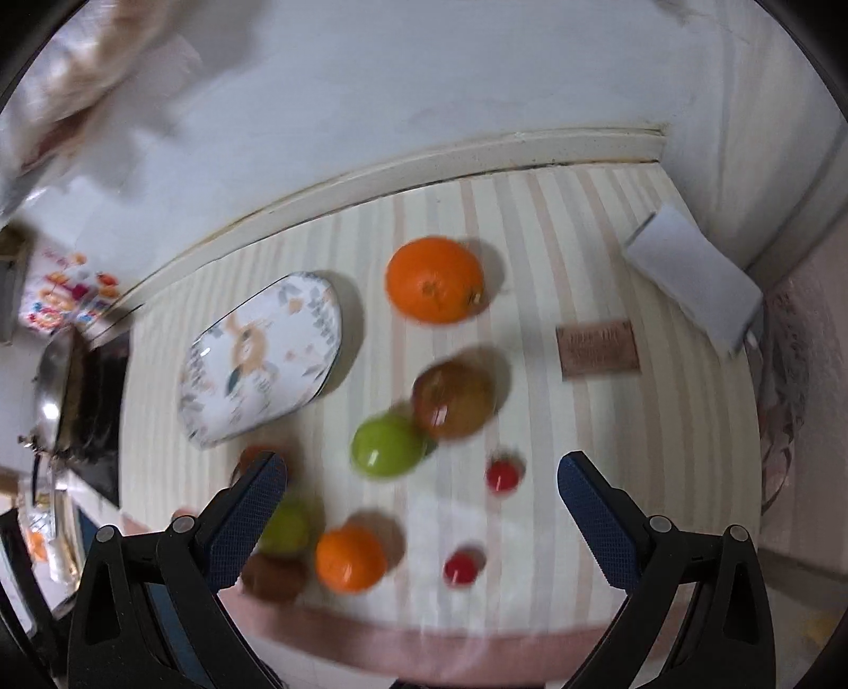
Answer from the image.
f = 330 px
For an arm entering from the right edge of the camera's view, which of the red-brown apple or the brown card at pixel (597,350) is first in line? the brown card
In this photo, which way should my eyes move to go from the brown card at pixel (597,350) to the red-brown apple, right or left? left
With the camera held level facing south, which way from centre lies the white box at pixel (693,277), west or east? west
